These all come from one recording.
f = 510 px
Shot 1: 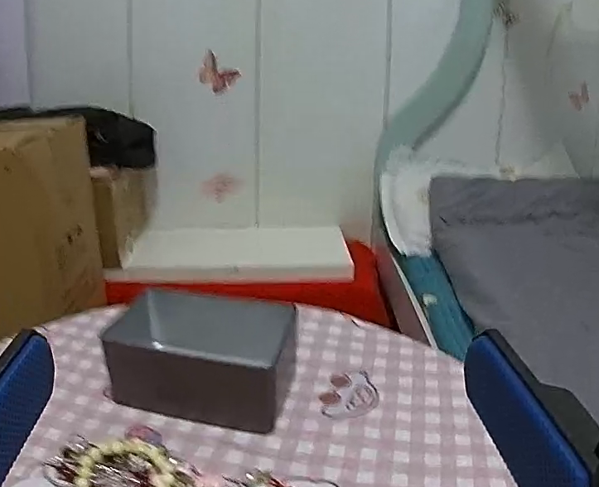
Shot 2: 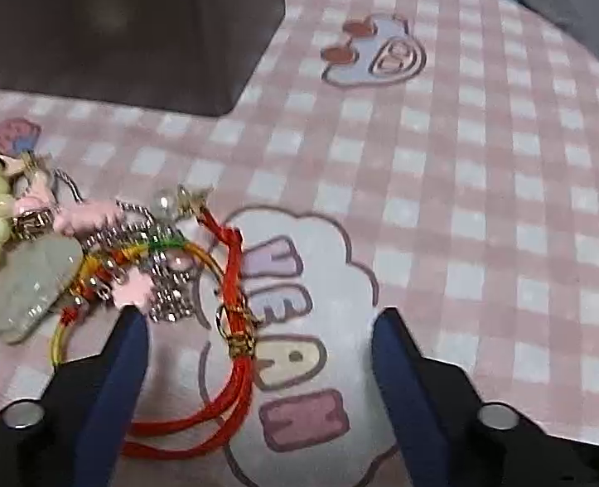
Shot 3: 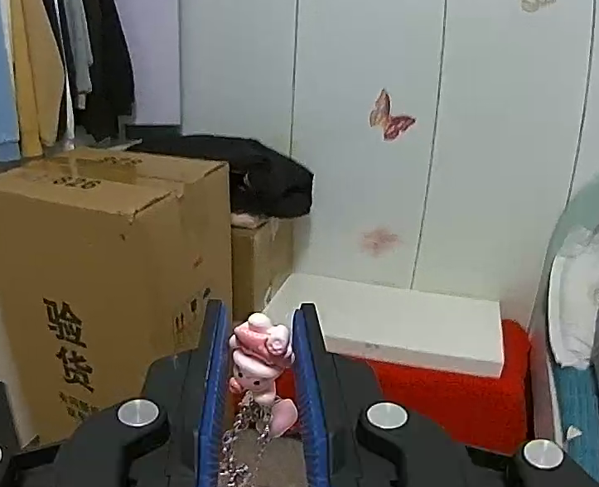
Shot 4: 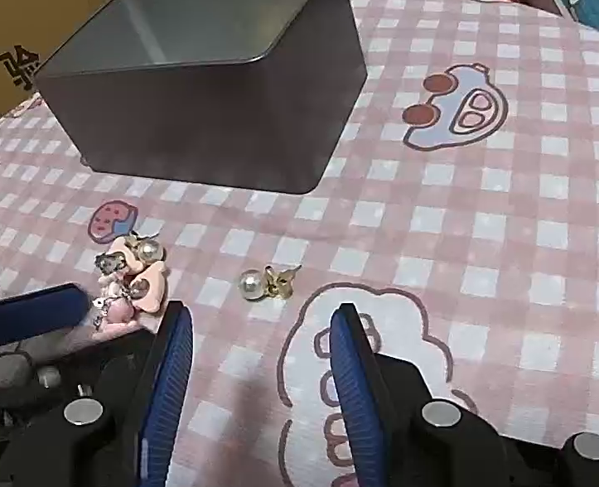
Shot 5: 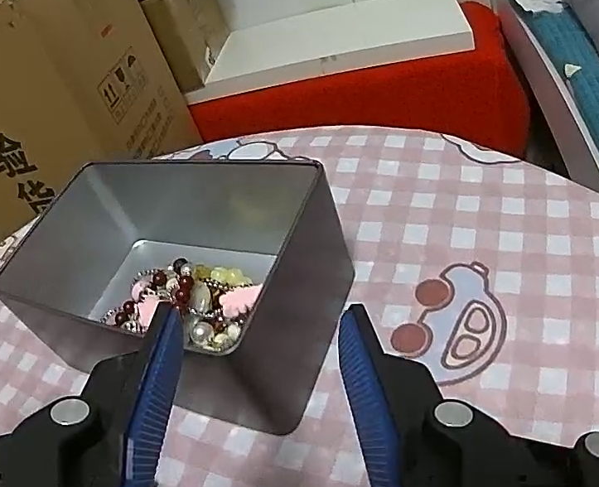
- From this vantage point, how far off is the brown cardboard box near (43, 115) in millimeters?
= 761
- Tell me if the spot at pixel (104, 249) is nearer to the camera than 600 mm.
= yes
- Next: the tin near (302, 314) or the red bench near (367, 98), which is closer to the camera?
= tin
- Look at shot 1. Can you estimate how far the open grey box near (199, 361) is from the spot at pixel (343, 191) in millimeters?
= 1290
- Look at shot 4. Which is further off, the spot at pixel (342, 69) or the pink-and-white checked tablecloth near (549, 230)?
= spot at pixel (342, 69)
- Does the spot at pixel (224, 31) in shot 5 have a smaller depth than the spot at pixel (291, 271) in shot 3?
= yes
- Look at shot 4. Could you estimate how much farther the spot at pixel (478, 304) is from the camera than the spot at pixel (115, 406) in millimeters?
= 83
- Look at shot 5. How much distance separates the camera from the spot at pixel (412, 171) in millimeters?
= 282
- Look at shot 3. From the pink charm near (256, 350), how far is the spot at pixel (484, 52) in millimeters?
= 1231
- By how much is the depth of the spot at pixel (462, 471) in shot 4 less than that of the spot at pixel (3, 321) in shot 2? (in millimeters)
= 78
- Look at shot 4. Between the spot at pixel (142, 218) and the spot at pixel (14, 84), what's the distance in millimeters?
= 864
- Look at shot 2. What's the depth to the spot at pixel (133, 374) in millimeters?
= 106
